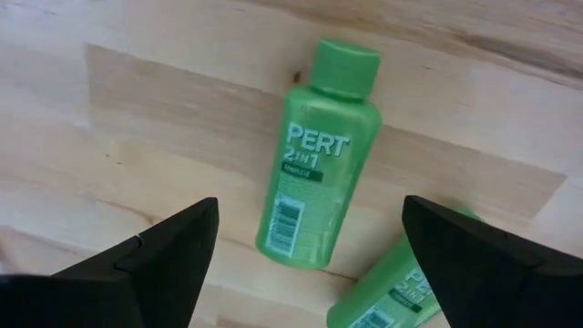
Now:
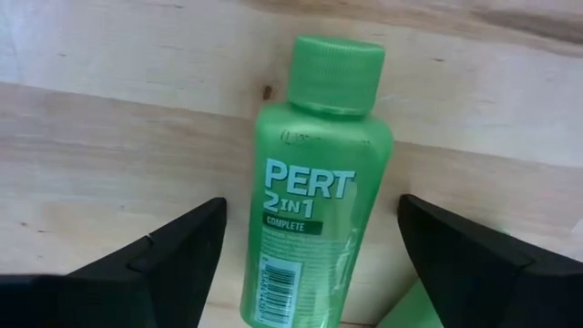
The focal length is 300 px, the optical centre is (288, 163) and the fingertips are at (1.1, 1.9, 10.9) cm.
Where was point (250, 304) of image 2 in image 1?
[262, 233]
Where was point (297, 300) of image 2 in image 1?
[298, 232]
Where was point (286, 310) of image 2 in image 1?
[290, 239]
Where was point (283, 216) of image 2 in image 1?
[296, 165]
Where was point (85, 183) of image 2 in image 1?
[157, 130]
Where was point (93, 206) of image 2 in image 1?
[160, 149]
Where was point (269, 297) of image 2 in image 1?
[278, 228]
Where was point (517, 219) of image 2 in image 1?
[485, 204]
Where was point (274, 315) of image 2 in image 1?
[281, 243]
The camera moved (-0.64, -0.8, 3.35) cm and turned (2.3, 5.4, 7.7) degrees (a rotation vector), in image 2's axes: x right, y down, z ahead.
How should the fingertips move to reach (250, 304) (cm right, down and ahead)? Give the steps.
In image 1: (262, 233)
Lens distortion: small
Without the rotation = (262, 233) rotated by (-2.3, -5.4, -7.7) degrees = (244, 252)
Shift in y = 252 - 304 = -52 px
Pixels from centre = 252 - 163 = 89 px
Depth = (focal length · move down - pixels from centre · move ahead) / shift = (300 · (-0.8) - 89 · 3.35) / (-52) = (-240 - 298.15) / (-52) = -538.15 / (-52) = 10.3 cm
Right of the camera = (x - centre x) · depth / focal length = (250 - 288) · 10.3 / 300 = -1.3 cm
Down from the camera = (y - centre y) · depth / focal length = (304 - 163) · 10.3 / 300 = 4.8 cm
From the fingertips = (right, down, depth) - fingertips = (-1.3, 4.8, 10.3) - (1.1, 1.9, 10.9) = (-2.4, 2.9, -0.6) cm
Would the fingertips close on that exact spot? no
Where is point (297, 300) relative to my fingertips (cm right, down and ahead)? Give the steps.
In image 1: (298, 232)
Lens distortion: small
Without the rotation = (298, 232) rotated by (-2.3, -5.4, -7.7) degrees = (280, 245)
Shift in y = 245 - 300 = -55 px
Pixels from centre = 245 - 163 = 82 px
Depth = (focal length · move down - pixels from centre · move ahead) / shift = (300 · (-0.8) - 82 · 3.35) / (-55) = (-240 - 274.7) / (-55) = -514.7 / (-55) = 9.4 cm
Right of the camera = (x - centre x) · depth / focal length = (297 - 288) · 9.4 / 300 = 0.3 cm
Down from the camera = (y - centre y) · depth / focal length = (300 - 163) · 9.4 / 300 = 4.3 cm
From the fingertips = (right, down, depth) - fingertips = (0.3, 4.3, 9.4) - (1.1, 1.9, 10.9) = (-0.8, 2.4, -1.5) cm
Would the fingertips close on that exact spot? maybe
